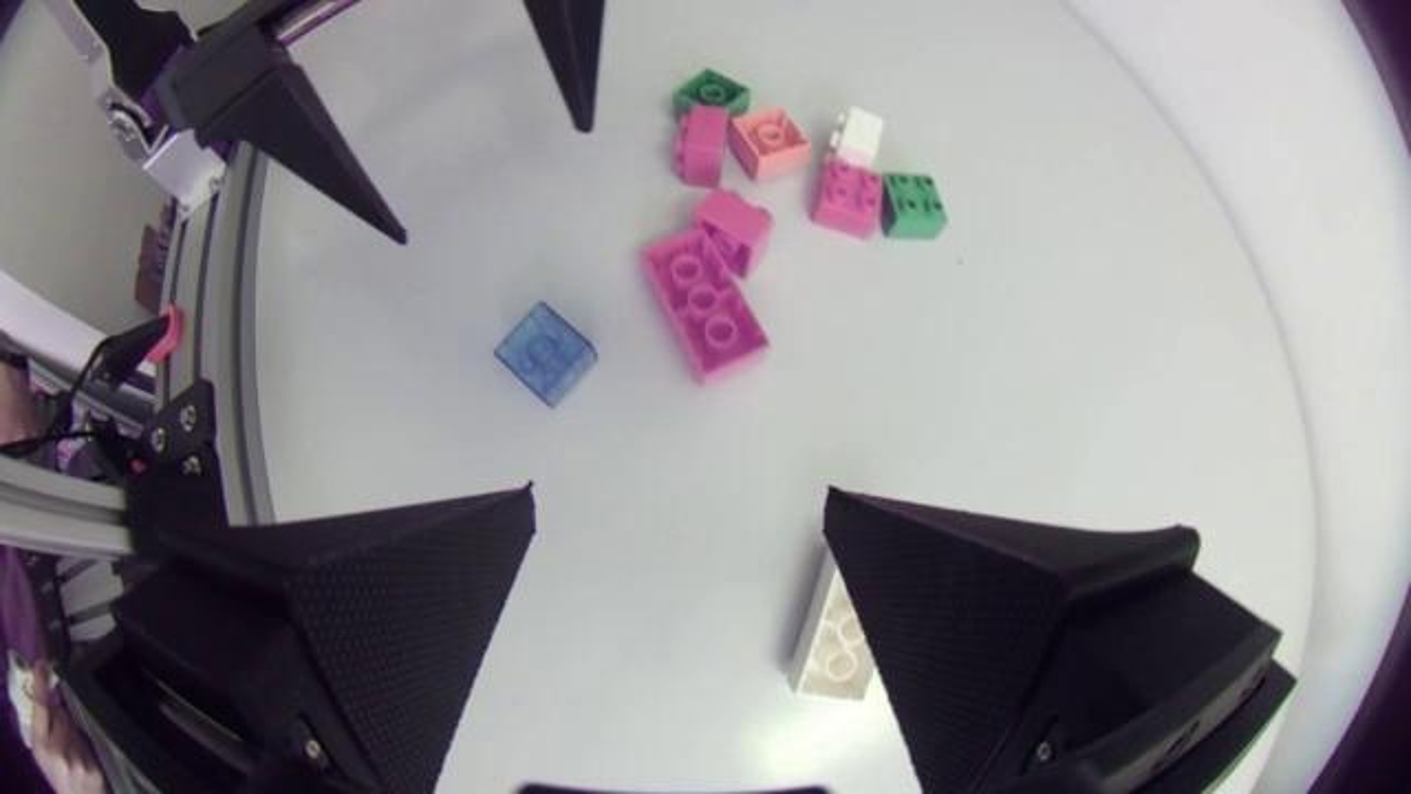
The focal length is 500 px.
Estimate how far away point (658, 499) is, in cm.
20.8
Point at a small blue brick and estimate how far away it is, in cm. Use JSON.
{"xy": [545, 351], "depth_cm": 20.4}
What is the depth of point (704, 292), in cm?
21.5
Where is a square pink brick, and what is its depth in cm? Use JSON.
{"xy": [713, 320], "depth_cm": 21.0}
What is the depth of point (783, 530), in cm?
20.5
